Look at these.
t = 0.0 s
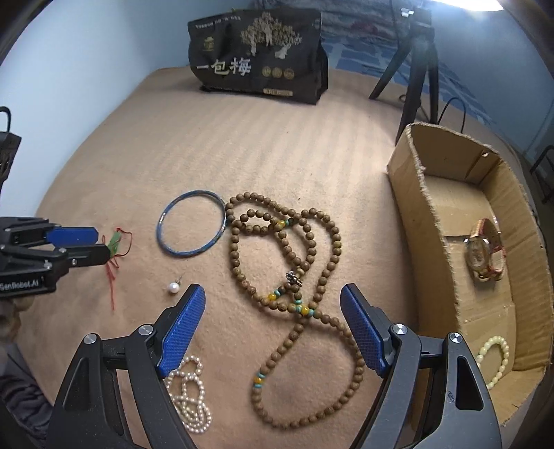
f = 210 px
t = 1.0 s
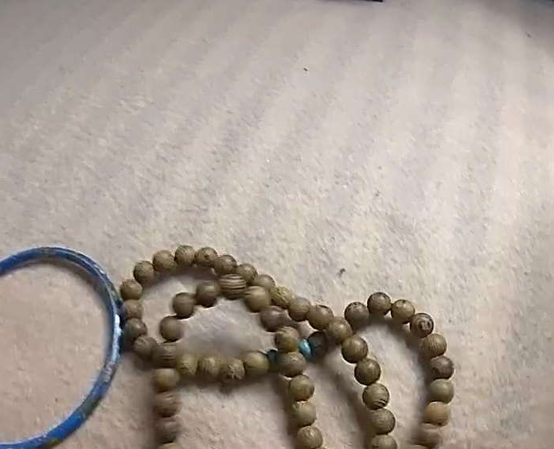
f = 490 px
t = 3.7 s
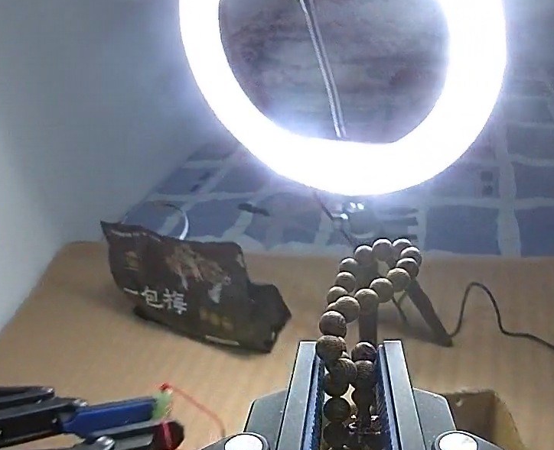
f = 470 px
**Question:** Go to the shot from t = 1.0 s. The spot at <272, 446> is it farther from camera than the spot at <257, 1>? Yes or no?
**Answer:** No.

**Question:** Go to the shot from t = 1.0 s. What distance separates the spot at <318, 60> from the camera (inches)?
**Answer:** Roughly 8.0 inches.

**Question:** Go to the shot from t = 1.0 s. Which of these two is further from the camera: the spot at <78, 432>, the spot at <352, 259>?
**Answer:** The spot at <352, 259>, it's more distant.

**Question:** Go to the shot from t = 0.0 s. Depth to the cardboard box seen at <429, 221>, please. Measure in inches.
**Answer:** It's about 4.2 inches away.

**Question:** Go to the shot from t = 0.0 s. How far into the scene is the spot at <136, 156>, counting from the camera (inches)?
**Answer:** The camera is 9.5 inches from the spot at <136, 156>.

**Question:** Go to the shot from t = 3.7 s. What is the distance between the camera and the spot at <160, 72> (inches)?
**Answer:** 40.5 inches or so.

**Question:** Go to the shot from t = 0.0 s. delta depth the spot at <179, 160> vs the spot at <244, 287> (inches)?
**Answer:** The gap is 3.0 inches.

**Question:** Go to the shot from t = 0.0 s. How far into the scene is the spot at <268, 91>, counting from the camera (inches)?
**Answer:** I'd estimate 10.6 inches.

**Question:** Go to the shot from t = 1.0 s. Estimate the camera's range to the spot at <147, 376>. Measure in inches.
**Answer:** Around 4.8 inches.

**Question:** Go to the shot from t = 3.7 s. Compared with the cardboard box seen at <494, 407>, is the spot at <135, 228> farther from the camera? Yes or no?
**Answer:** Yes.

